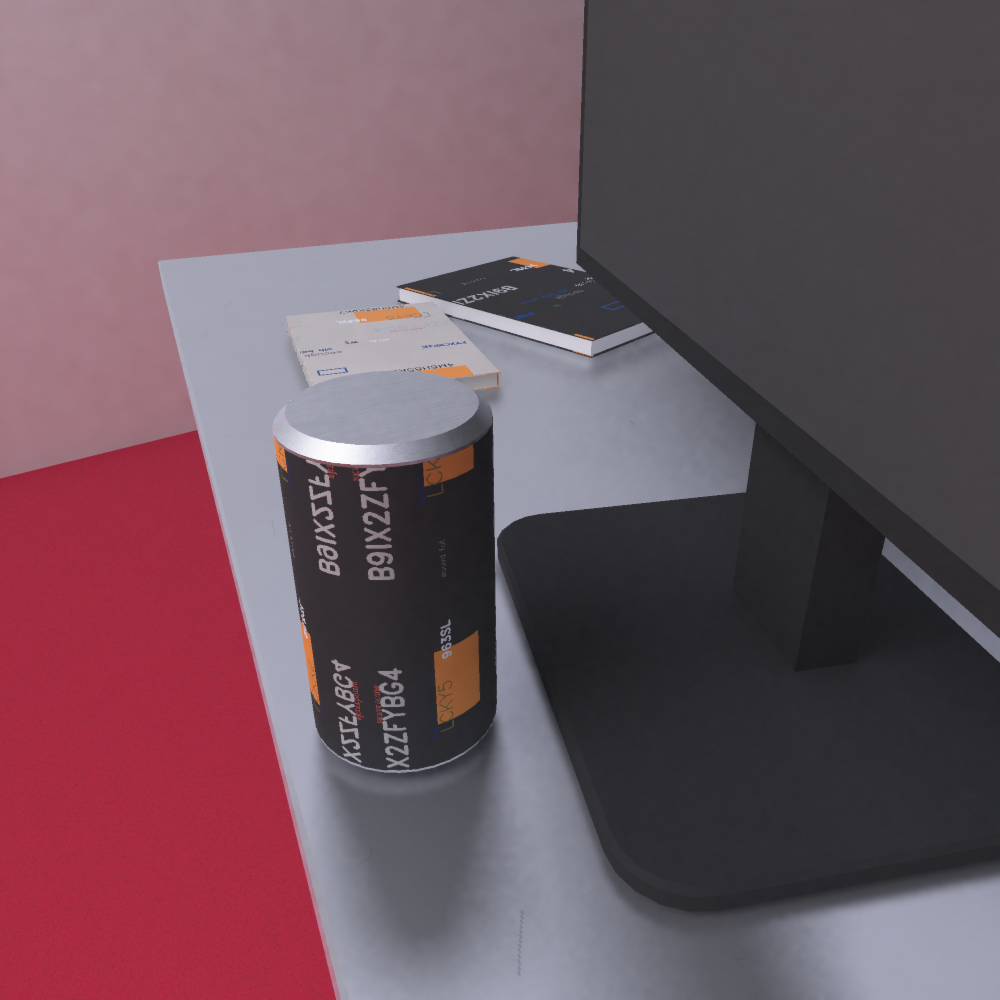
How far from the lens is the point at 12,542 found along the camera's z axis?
6.895 feet

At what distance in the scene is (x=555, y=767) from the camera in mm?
300

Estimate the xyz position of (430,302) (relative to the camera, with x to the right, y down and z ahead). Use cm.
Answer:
(-6.0, -16.9, 75.5)

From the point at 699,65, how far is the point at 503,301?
421mm

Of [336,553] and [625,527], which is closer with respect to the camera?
[336,553]

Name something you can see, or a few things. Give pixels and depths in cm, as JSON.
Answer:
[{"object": "book", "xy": [533, 304], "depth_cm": 73.8}]

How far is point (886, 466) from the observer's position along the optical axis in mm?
241

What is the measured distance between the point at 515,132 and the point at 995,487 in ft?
9.750

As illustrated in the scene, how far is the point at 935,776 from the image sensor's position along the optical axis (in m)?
0.281

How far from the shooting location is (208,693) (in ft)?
5.320

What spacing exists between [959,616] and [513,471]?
9.18 inches

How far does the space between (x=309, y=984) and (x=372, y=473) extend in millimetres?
1109

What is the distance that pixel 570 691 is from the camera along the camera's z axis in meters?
0.319

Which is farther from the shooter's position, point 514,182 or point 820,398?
point 514,182

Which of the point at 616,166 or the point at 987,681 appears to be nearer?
the point at 987,681

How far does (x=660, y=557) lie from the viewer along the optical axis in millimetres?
397

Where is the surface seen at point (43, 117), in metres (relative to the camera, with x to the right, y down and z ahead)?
(-1.107, -0.927, 2.138)

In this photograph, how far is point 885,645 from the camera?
340 millimetres
